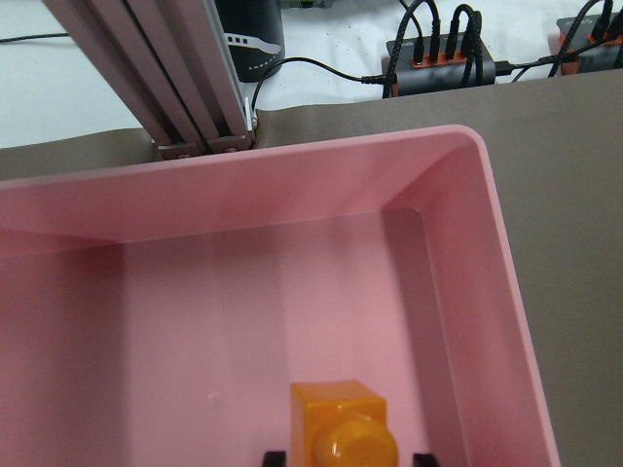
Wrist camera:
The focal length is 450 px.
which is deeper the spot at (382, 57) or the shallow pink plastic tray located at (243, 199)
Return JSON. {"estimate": "spot at (382, 57)"}
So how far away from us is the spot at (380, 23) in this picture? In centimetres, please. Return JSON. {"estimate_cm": 48}
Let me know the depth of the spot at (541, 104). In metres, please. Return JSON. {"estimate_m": 0.33}
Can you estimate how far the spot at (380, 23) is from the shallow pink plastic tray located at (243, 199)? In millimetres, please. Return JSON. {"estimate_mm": 318}
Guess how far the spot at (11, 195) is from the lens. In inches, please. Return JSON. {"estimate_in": 9}
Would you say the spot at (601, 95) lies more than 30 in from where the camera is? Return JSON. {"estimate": false}
